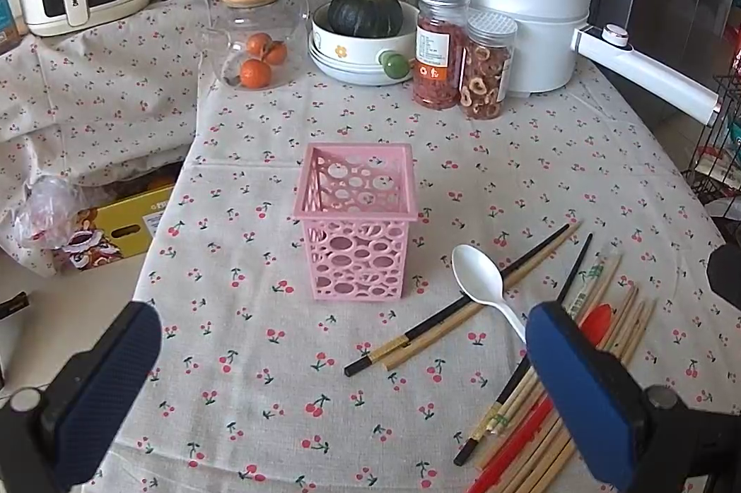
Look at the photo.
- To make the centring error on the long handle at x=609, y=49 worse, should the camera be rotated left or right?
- left
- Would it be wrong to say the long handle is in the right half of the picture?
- no
